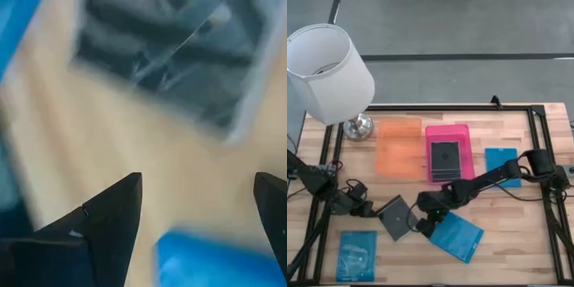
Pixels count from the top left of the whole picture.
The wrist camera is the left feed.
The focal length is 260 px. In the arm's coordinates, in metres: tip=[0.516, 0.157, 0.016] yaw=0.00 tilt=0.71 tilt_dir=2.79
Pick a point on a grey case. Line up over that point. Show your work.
Grey case: pixel (173, 55)
Spot straight below the gripper: (225, 180)
Error right in the picture ~ -0.031 m
Error up in the picture ~ 0.060 m
Picture right, in the arm's axes = (cos(yaw), sin(yaw)) = (cos(0.00), sin(0.00)) = (1.000, 0.000)
Picture up, in the arm's axes = (-sin(yaw), cos(yaw)) = (0.000, 1.000)
Move = error right * picture right + error up * picture up = -0.031 * (1.000, 0.000) + 0.060 * (0.000, 1.000) = (-0.031, 0.060) m
New position = tip + move = (0.516, 0.157) + (-0.031, 0.060) = (0.485, 0.217) m
Distance to move = sqrt((-0.031)**2 + 0.060**2) = 0.068 m
Lined up already (within 0.02 m)? 0.068 >= 0.02, so no
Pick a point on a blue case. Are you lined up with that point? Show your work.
Blue case: pixel (213, 259)
Spot straight below the gripper: (225, 180)
Error right in the picture ~ -0.002 m
Error up in the picture ~ -0.037 m
Picture right, in the arm's axes = (cos(yaw), sin(yaw)) = (cos(0.00), sin(0.00)) = (1.000, 0.000)
Picture up, in the arm's axes = (-sin(yaw), cos(yaw)) = (0.000, 1.000)
Move = error right * picture right + error up * picture up = -0.002 * (1.000, 0.000) + (-0.037) * (0.000, 1.000) = (-0.002, -0.037) m
New position = tip + move = (0.516, 0.157) + (-0.002, -0.037) = (0.514, 0.120) m
Distance to move = sqrt((-0.002)**2 + (-0.037)**2) = 0.037 m
Lined up (within 0.02 m)? 0.037 >= 0.02, so no
